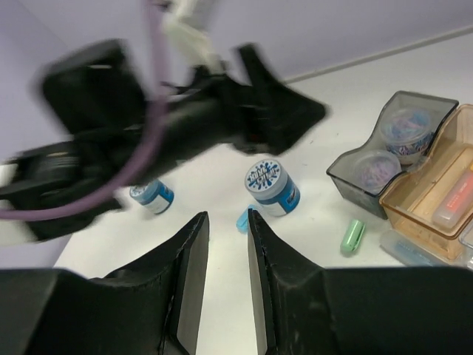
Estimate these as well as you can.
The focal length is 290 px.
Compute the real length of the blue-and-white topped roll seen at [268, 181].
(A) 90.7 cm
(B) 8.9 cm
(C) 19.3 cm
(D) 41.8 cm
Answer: B
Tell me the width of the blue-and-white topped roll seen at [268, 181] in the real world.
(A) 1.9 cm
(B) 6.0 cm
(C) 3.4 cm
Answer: B
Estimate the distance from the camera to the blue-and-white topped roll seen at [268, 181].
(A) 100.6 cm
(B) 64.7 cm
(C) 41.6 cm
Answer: C
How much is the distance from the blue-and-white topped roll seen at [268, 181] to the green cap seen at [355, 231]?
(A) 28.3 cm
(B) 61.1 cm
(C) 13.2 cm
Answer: C
